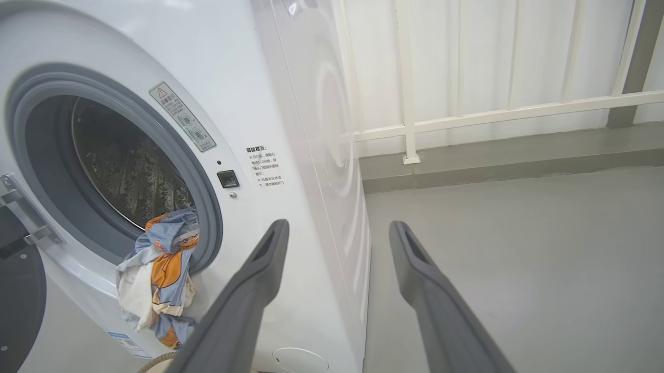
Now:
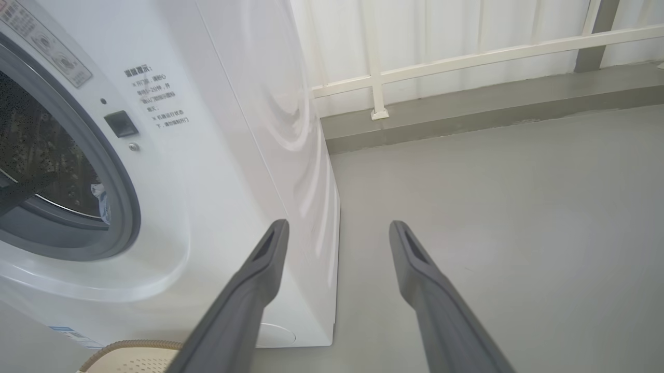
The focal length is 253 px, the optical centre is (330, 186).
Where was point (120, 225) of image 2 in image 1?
[204, 249]
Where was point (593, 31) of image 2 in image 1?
[623, 91]
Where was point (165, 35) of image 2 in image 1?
[280, 129]
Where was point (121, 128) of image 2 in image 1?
[226, 181]
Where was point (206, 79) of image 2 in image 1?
[299, 155]
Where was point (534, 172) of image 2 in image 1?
[564, 226]
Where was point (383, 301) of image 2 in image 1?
[411, 343]
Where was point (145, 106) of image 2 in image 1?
[254, 172]
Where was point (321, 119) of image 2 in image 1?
[359, 160]
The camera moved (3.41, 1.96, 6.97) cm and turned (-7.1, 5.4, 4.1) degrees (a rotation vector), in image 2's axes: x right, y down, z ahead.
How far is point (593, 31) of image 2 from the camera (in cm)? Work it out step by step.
Match in image 1: (623, 91)
Lens distortion: too large to triangulate
Depth by eye ≈ 82.4 cm
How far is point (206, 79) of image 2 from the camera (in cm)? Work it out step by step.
Match in image 1: (299, 155)
Lens distortion: small
Corrected for the turn = (299, 155) rotated by (7.1, -5.4, -4.1) degrees = (270, 125)
Parallax in x = 270 − 206 = 64 px
Pixels from centre = 270 − 330 = -60 px
Depth = (focal length × move right − pixels from centre × move ahead) / parallax = (253 × 3.41 − (-60) × 6.97) / 64 = (862.73 − (-418.2)) / 64 = 1280.93 / 64 = 20.0 cm
